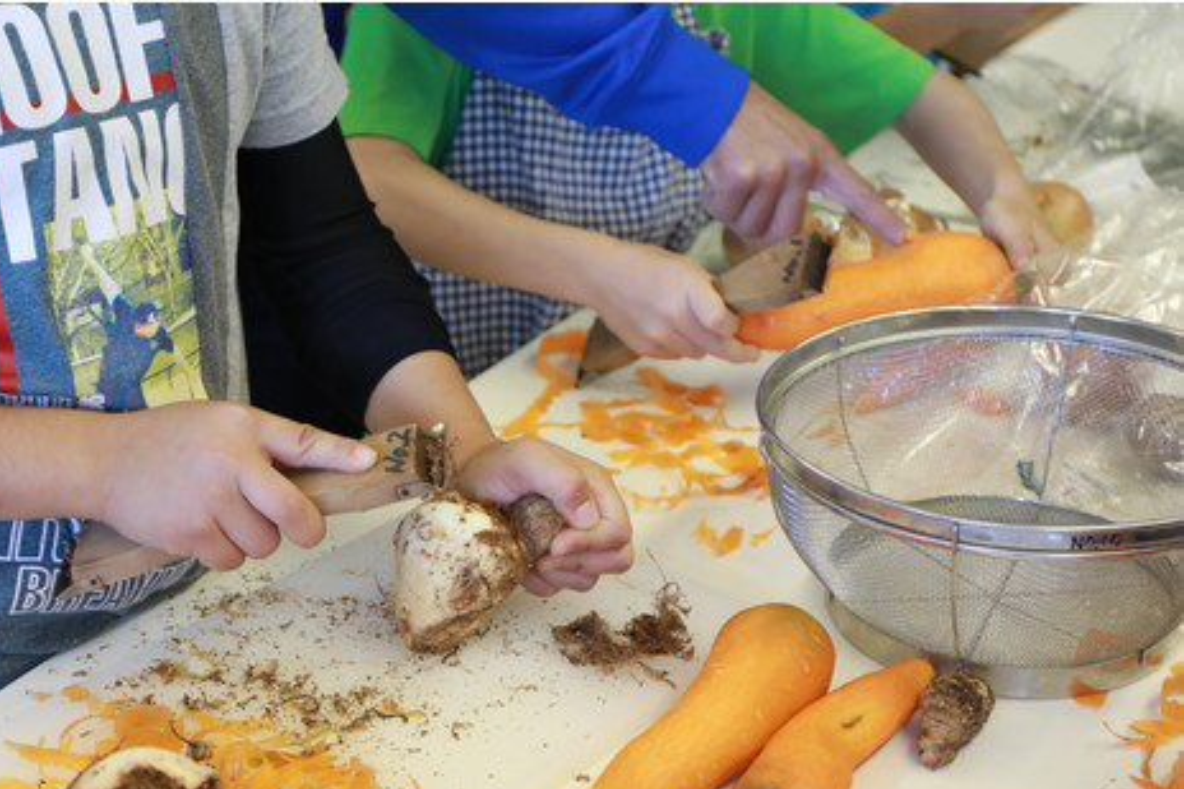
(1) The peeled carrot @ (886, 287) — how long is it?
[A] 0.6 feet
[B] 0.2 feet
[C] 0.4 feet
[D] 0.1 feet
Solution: A
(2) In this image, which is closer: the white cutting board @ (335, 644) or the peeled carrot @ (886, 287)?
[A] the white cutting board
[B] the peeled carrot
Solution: A
